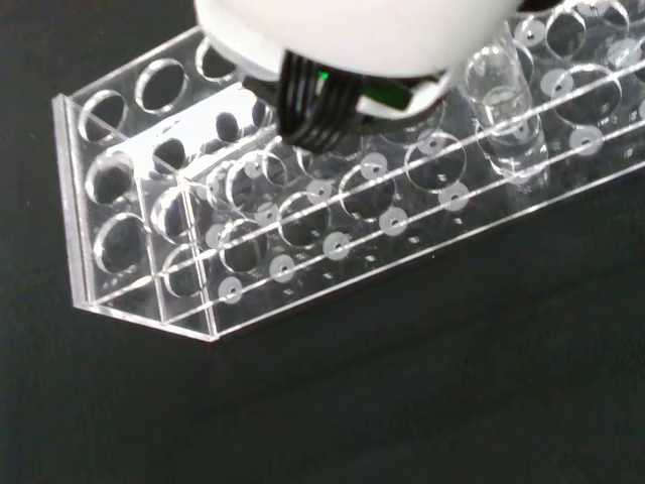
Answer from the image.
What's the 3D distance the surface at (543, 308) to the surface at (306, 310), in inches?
Around 3 inches.
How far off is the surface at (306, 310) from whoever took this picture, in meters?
Around 0.24 meters.
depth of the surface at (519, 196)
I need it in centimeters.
Around 22 centimeters.
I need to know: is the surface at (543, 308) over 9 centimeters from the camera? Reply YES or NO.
YES.
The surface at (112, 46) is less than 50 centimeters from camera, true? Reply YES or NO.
YES.
